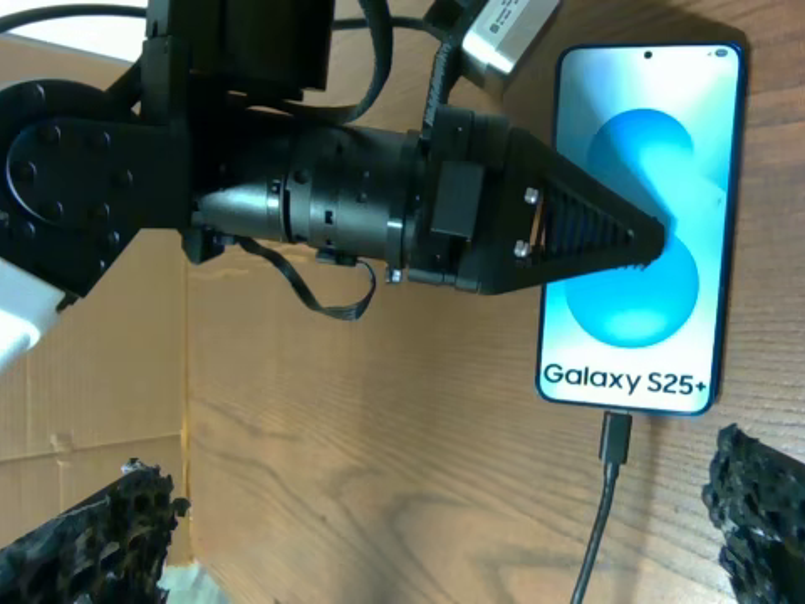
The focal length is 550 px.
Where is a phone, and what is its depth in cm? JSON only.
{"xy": [648, 119], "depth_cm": 24.2}
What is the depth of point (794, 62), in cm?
21.0
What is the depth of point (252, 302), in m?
0.666
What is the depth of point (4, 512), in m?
0.761
